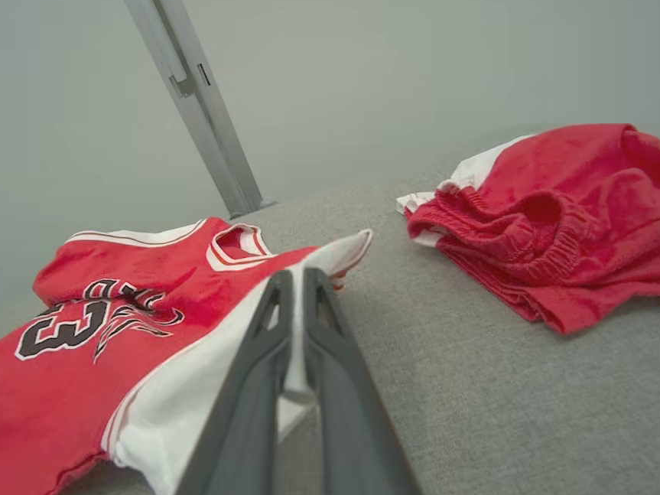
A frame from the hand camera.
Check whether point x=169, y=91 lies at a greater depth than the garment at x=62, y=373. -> yes
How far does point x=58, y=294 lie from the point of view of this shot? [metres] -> It's about 0.302 m away.
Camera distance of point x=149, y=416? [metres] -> I'd estimate 0.129 m.
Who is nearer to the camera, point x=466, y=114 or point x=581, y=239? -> Point x=581, y=239 is in front.
